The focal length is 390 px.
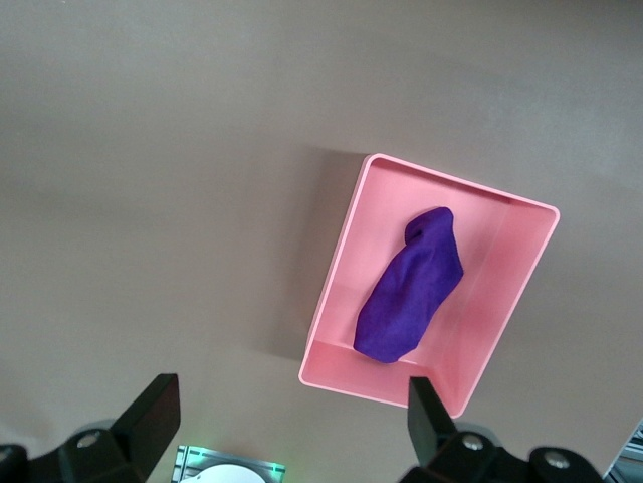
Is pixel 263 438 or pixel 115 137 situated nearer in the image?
pixel 115 137

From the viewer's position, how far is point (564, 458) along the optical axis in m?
0.095

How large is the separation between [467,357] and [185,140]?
1.649 ft

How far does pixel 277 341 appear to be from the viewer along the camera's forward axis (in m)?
0.623

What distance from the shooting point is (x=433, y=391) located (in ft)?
0.434

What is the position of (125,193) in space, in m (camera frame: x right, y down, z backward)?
(-0.279, -0.069, -0.543)

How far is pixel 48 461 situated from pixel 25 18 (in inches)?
22.66

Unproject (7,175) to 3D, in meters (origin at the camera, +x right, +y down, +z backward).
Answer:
(-0.437, -0.093, -0.532)

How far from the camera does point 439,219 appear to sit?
53.7cm

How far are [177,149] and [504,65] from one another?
0.444m

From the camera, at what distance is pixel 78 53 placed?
0.486 meters

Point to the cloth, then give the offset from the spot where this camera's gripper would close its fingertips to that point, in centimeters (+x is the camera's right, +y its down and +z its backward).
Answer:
[412,286], offset (13.8, 0.2, -39.7)

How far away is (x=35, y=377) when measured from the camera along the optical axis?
2.100 feet

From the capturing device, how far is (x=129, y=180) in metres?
0.537

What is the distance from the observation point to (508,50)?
49.1 cm

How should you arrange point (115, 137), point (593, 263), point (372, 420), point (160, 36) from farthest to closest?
point (372, 420) > point (593, 263) > point (115, 137) > point (160, 36)

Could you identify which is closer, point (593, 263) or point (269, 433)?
point (593, 263)

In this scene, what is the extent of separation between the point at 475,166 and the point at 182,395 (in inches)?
23.29
